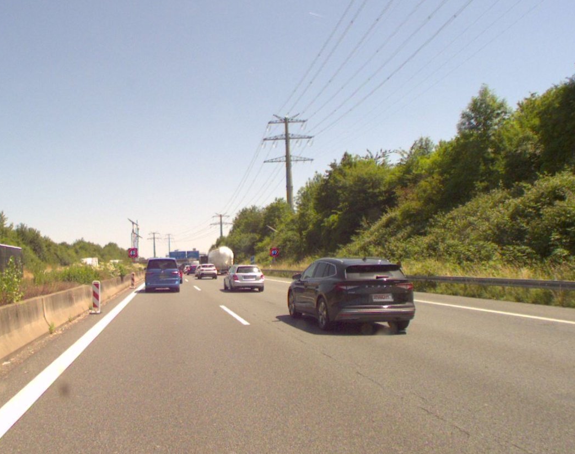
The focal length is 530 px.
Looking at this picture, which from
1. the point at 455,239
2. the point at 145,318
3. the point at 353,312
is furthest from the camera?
the point at 455,239

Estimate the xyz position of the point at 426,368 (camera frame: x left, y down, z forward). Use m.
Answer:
(-1.81, 1.96, 8.11)

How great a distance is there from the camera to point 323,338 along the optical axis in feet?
35.7

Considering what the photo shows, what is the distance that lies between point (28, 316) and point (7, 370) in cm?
297

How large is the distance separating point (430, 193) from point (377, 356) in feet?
120

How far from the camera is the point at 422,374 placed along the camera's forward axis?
7.65 metres

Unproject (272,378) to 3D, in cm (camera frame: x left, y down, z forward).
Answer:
(25, 193, 698)

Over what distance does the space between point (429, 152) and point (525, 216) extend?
3173 cm

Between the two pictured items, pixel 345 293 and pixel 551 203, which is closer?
pixel 345 293

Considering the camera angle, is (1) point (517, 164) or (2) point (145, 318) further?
(1) point (517, 164)

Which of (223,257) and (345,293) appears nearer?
(345,293)

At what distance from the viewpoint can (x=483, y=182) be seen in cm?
4207

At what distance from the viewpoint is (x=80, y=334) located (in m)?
10.8

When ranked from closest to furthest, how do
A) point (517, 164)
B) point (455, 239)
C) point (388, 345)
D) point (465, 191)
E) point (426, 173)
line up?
point (388, 345), point (455, 239), point (517, 164), point (465, 191), point (426, 173)

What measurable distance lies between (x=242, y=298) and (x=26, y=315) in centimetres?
1348

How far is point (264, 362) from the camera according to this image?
26.8 feet

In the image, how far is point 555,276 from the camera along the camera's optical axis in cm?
2163

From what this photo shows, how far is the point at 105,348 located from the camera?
29.6ft

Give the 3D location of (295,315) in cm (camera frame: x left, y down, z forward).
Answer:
(-8, 235, 1469)

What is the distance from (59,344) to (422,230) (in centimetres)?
3554

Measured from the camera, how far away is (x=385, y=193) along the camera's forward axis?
5738cm

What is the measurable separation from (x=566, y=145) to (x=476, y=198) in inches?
230

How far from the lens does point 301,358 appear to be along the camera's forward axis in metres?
8.44
